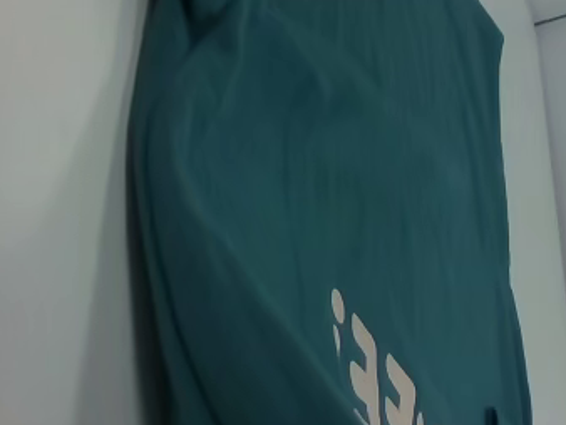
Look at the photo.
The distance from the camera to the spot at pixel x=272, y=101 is 0.347 meters.
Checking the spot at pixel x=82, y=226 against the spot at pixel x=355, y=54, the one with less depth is the spot at pixel x=82, y=226.
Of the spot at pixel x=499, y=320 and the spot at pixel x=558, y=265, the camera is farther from the spot at pixel x=558, y=265.
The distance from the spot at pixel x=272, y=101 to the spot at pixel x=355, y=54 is 0.141 meters.
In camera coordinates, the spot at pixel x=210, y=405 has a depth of 0.247 meters.
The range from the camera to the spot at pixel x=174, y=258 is 0.251 meters.
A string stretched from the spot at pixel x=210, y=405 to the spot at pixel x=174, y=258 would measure 0.037 meters.
